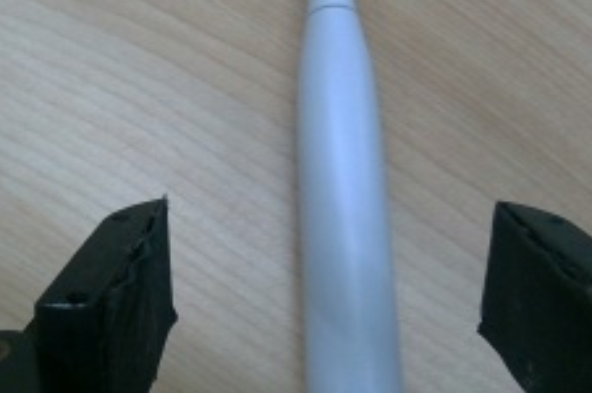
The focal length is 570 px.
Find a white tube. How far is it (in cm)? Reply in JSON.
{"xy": [354, 381], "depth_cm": 14.2}
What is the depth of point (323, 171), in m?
0.156
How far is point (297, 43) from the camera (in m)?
0.187
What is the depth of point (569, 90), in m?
0.190
